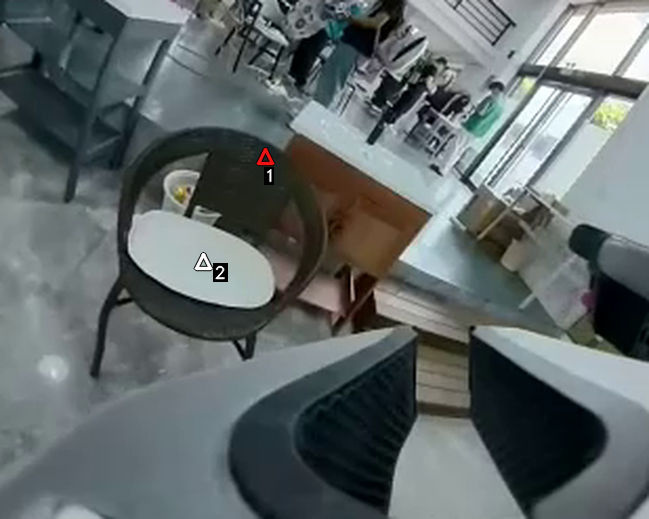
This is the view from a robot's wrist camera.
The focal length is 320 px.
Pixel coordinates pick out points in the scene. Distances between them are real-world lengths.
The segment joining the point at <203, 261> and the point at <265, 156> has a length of 0.35 meters.
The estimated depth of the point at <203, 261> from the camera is 0.91 meters.
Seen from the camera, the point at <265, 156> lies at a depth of 0.99 meters.
